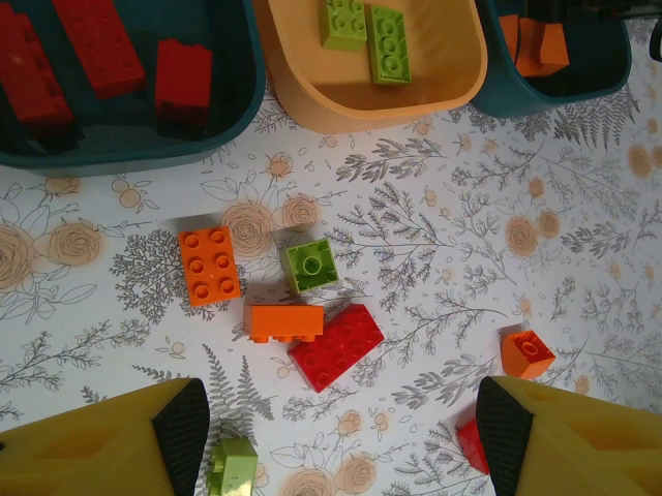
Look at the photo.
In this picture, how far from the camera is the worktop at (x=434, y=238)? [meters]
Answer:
The worktop at (x=434, y=238) sits about 0.35 m away.
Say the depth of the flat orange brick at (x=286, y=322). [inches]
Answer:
The camera is 10 in from the flat orange brick at (x=286, y=322).
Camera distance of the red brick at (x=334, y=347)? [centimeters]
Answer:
28 cm from the camera.
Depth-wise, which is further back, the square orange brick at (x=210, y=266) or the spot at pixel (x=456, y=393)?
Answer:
I think the spot at pixel (x=456, y=393).
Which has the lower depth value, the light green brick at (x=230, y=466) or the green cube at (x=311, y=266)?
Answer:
The closer one is the light green brick.
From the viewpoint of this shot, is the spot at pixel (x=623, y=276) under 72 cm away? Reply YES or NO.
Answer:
YES.
